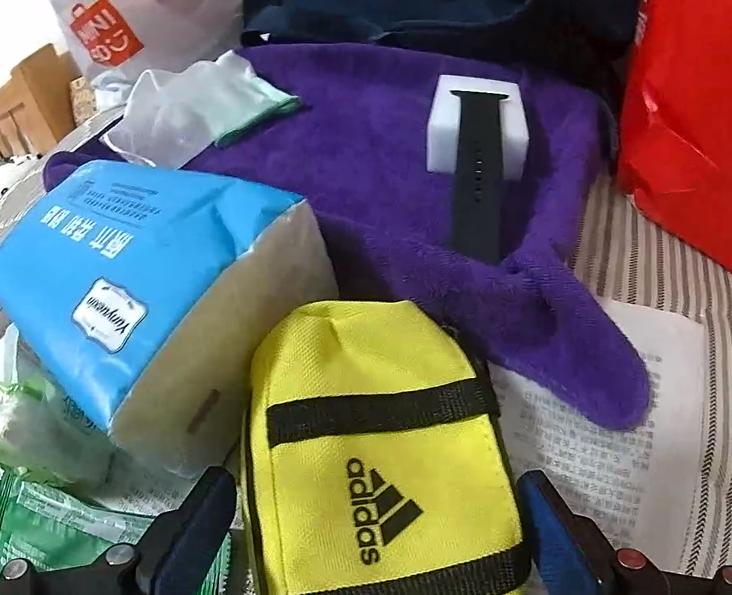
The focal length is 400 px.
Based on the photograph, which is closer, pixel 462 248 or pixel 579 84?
pixel 462 248

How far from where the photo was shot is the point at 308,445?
9.1 cm

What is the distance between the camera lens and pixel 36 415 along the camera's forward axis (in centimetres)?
8.7

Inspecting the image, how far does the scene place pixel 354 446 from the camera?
9.3 centimetres

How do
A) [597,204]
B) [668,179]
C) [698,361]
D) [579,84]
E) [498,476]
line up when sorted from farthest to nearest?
1. [579,84]
2. [597,204]
3. [668,179]
4. [698,361]
5. [498,476]

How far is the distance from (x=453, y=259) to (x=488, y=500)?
0.227ft

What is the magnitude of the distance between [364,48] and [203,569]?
0.333 metres

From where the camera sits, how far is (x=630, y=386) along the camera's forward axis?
11.0 centimetres

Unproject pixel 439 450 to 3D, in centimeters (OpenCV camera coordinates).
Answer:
(1.9, 3.8, 9.5)

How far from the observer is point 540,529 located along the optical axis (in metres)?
0.079

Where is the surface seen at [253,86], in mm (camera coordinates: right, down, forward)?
(-88, -171, 283)

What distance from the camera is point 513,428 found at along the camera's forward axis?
0.119m

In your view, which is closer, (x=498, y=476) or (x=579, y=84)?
(x=498, y=476)

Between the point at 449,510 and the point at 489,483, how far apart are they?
0.041 ft

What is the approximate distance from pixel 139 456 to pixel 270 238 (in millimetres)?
68

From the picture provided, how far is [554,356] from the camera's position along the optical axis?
0.117 metres

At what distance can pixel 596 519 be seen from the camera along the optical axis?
0.095 m

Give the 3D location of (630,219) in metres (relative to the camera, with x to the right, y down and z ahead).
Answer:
(0.143, -0.049, 0.186)

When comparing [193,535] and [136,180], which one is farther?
[136,180]

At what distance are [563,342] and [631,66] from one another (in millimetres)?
209

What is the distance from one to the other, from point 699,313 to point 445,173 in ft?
0.483

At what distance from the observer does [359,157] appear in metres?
0.223

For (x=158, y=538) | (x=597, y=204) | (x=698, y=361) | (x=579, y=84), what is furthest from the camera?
(x=579, y=84)
